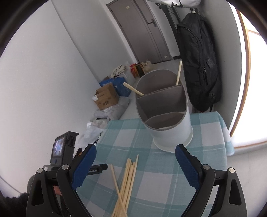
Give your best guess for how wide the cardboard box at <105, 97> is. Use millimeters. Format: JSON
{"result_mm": 299}
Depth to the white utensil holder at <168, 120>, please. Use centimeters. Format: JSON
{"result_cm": 20.4}
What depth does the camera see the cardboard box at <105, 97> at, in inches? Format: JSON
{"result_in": 45.9}
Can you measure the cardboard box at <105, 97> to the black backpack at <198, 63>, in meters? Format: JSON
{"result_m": 1.055}
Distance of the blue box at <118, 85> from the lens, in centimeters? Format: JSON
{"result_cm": 133.0}
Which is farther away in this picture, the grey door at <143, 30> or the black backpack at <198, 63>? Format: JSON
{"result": "grey door"}
